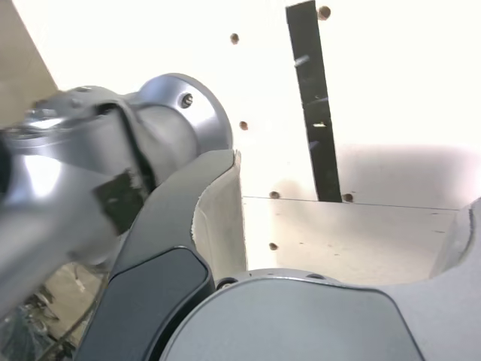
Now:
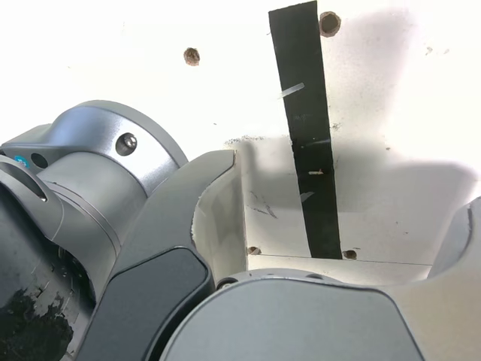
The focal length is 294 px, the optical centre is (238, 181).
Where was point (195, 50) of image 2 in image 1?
[236, 34]
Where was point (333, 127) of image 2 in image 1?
[328, 87]
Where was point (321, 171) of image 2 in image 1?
[322, 124]
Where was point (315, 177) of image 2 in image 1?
[318, 128]
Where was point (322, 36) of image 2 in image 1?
[319, 20]
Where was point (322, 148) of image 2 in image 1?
[322, 105]
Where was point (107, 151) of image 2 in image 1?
[173, 105]
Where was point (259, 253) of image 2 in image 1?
[278, 197]
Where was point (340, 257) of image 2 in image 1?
[340, 200]
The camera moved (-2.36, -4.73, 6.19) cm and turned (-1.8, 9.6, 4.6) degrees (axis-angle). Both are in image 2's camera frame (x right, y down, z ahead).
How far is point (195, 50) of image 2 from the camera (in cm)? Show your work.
Match in image 1: (236, 34)
Lens distortion: small
Corrected for the turn = (236, 34) rotated by (1.8, -9.6, -4.6) degrees = (173, 22)
Disparity in y = 22 − 50 = -28 px
Pixels from centre = 22 − 181 = -159 px
Depth = (focal length × move down − pixels from centre × move ahead) / disparity = (294 × (-4.73) − (-159) × 6.19) / (-28) = (-1390.62 − (-984.21)) / (-28) = -406.41 / (-28) = 14.5 cm
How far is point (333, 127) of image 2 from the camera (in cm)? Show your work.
Match in image 1: (328, 87)
Lens distortion: small
Corrected for the turn = (328, 87) rotated by (1.8, -9.6, -4.6) degrees = (269, 75)
Disparity in x = 269 − 333 = -64 px
Pixels from centre = 269 − 238 = 31 px
Depth = (focal length × move right − pixels from centre × move ahead) / disparity = (294 × (-2.36) − 31 × 6.19) / (-64) = (-693.84 − 191.89) / (-64) = -885.73 / (-64) = 13.8 cm
